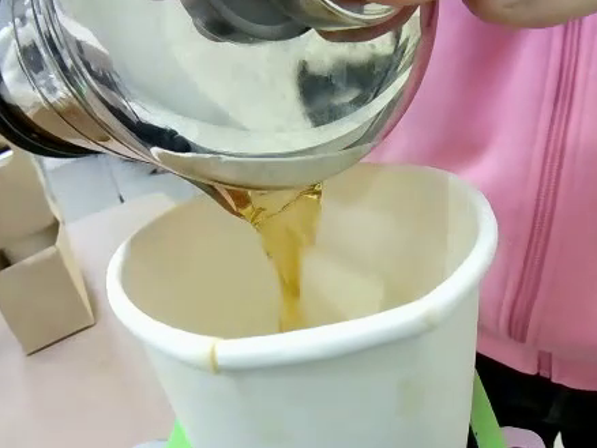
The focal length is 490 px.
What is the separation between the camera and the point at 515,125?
232mm

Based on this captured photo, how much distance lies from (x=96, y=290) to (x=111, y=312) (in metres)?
0.066

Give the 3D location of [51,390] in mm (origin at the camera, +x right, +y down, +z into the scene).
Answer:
(-217, 141, 380)

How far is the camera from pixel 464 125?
0.252 metres

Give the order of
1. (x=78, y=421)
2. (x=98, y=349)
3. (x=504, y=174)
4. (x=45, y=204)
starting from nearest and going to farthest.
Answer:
(x=504, y=174), (x=78, y=421), (x=98, y=349), (x=45, y=204)

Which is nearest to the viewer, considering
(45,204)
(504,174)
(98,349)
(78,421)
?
(504,174)

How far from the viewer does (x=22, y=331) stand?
1.414ft

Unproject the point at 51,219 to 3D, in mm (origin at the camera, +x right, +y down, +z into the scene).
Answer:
(-274, -9, 505)

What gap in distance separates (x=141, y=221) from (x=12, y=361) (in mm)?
316

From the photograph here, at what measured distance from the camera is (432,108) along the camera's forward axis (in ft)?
0.852

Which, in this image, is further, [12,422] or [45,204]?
[45,204]

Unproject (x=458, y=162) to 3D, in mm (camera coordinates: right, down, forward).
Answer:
(87, -35, 262)

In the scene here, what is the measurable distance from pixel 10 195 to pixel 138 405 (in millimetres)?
283

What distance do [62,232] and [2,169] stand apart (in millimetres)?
99

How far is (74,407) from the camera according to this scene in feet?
1.159

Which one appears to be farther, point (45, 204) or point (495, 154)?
point (45, 204)

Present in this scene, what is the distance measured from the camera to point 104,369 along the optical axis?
0.395m

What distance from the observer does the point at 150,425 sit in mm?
325

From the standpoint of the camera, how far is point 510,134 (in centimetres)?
23.4

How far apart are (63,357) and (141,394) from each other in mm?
118

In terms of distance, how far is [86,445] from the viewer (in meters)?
0.312

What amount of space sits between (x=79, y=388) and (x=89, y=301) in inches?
6.06
